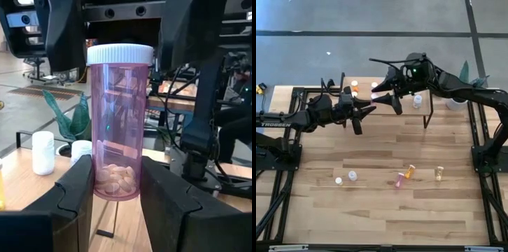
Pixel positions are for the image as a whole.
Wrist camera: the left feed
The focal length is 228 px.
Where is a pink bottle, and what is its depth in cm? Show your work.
Pixel: (117, 133)
Edges: (108, 199), (121, 43)
Span in the image = √((121 - 108)² + (199 - 43)²) = 157 px
Actual span ≈ 6.3 cm
Distance = focal length × actual span / span in the image = 228 × 6.3 / 157 = 9.1 cm
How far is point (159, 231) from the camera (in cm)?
7.7
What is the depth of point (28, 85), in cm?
560.7
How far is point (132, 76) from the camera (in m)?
0.088
